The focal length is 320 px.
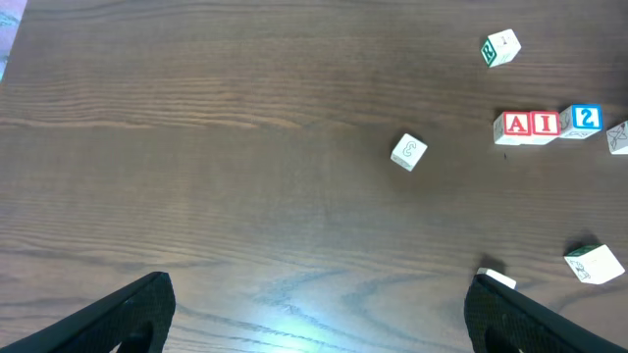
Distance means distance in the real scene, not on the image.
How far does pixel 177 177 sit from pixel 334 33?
30.2 cm

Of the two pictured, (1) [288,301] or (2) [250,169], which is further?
(2) [250,169]

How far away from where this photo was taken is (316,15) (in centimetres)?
47.2

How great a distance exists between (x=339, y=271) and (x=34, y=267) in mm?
417

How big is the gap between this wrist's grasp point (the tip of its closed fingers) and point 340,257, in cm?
29.7

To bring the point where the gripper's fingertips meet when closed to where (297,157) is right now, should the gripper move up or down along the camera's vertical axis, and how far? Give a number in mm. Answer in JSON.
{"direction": "up", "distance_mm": 59}

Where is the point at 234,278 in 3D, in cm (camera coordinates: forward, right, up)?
(39.4, -10.2, -12.6)

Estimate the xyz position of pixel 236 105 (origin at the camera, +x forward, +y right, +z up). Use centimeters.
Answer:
(45.2, -11.2, 10.1)

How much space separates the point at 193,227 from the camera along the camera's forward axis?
0.416m

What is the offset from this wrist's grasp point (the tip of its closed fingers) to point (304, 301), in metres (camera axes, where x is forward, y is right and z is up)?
(0.281, -0.013, -0.114)

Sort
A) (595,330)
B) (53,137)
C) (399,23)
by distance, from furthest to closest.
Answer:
(53,137), (399,23), (595,330)

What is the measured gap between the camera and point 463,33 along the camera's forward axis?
43.3 centimetres

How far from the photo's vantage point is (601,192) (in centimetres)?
36.2

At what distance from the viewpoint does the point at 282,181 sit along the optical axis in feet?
1.364

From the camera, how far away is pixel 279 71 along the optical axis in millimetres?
457

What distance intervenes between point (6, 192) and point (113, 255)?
210 mm

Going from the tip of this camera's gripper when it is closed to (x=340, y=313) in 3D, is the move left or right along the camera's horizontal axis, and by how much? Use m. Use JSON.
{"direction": "right", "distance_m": 0.030}

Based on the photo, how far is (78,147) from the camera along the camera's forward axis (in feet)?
1.544

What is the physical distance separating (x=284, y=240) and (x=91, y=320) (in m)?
0.337

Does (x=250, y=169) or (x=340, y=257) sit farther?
(x=250, y=169)

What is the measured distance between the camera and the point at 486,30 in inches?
16.92

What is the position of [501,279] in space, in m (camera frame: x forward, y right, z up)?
(0.325, 0.191, -0.106)

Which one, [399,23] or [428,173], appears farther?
[399,23]

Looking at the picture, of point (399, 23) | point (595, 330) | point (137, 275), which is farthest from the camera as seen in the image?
point (399, 23)

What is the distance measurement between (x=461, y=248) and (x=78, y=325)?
1.240ft

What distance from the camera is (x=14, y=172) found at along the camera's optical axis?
1.560ft

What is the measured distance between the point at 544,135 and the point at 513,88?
3.25 inches
